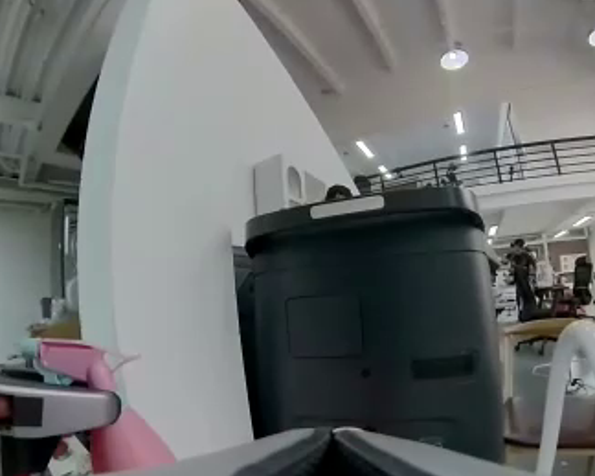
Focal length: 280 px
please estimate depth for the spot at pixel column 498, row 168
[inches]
191.8 in.
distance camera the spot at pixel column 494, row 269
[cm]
53.7 cm.
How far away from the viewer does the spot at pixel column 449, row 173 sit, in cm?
540.0 cm.
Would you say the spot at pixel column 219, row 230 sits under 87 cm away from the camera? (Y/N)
Y.
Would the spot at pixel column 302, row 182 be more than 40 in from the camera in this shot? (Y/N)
Y.
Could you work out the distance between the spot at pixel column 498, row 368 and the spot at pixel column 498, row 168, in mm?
6015 mm.
